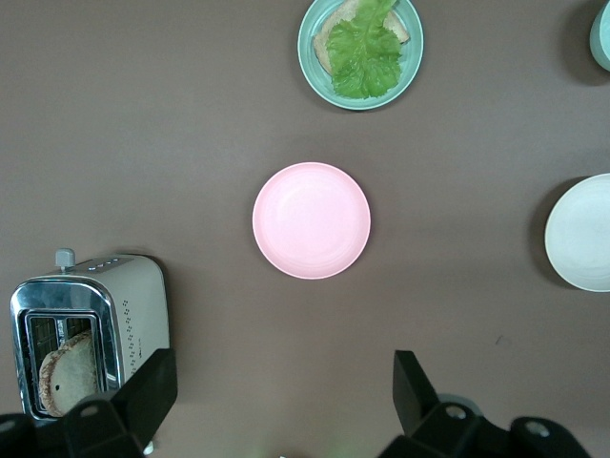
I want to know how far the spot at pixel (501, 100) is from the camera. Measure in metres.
0.605m
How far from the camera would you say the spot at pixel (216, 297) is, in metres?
0.676m
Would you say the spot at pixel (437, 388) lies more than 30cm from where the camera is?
yes
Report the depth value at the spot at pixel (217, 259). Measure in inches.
26.2in
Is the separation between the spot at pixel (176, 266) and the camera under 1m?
yes
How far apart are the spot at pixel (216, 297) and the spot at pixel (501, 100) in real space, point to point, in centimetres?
59.6cm
